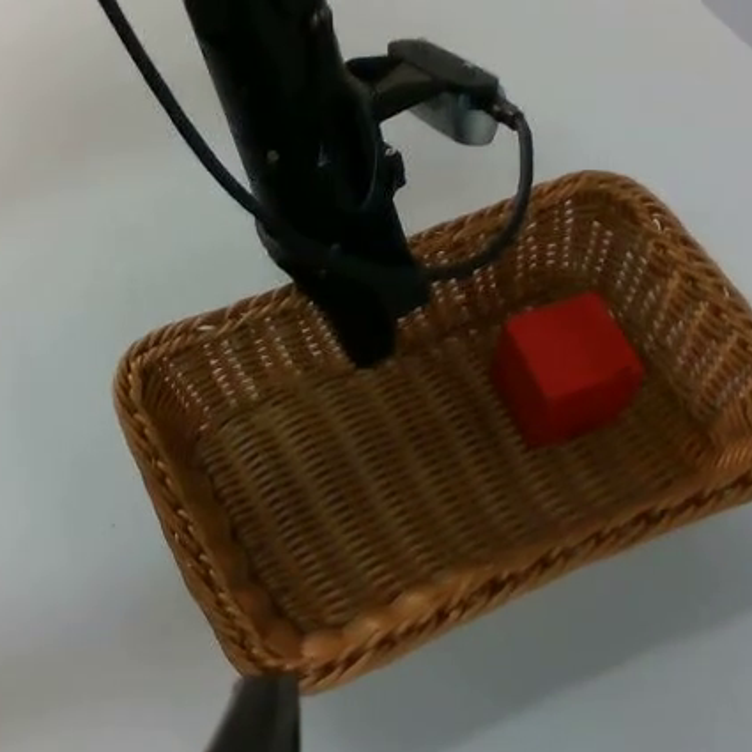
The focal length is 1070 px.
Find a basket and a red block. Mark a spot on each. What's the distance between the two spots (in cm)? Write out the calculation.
Basket: at (349, 512), depth ≈ 53.0 cm
Red block: at (565, 363), depth ≈ 50.4 cm
Offset in the image plane ≈ 12.2 cm
Depth offset = 53.0 - 50.4 = 2.6 cm
Total distance = √(offset in the image plane² + depth offset²) = √(12.2² + 2.6²) = 12.5 cm
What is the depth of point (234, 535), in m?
0.519
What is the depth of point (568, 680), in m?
0.508
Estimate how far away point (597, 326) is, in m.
0.513
